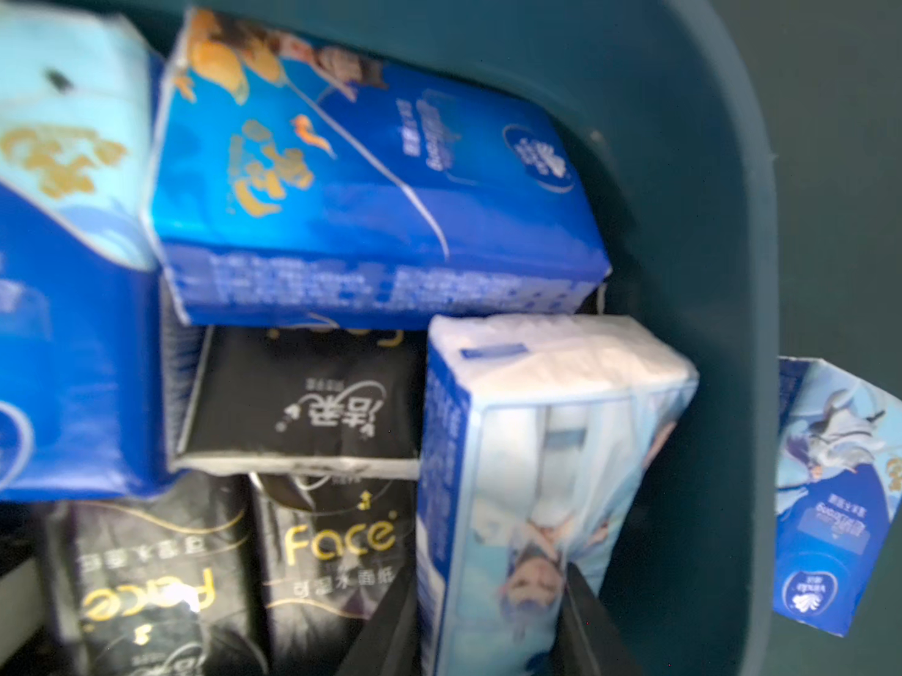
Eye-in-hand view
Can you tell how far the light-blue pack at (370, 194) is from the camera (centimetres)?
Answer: ~7.3 centimetres
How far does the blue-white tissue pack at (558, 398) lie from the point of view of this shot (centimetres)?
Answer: ~7.1 centimetres
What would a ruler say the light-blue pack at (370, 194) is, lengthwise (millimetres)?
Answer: ~78 millimetres
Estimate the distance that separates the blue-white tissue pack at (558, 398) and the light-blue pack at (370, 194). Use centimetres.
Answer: ~4.7 centimetres
